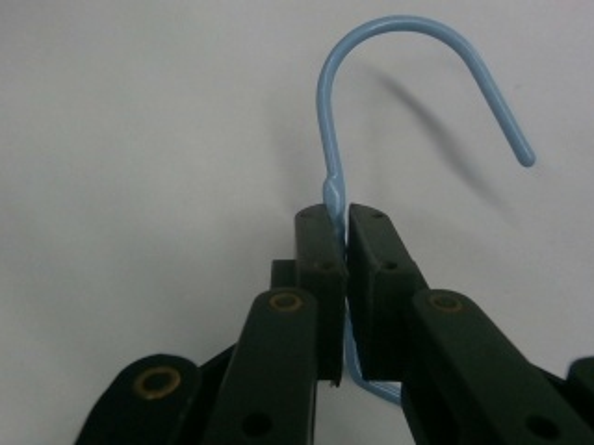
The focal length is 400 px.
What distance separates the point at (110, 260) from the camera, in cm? Approximately 13.0 centimetres
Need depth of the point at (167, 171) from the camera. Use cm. Approximately 13.6 centimetres
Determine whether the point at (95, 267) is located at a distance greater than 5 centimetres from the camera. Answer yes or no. Yes
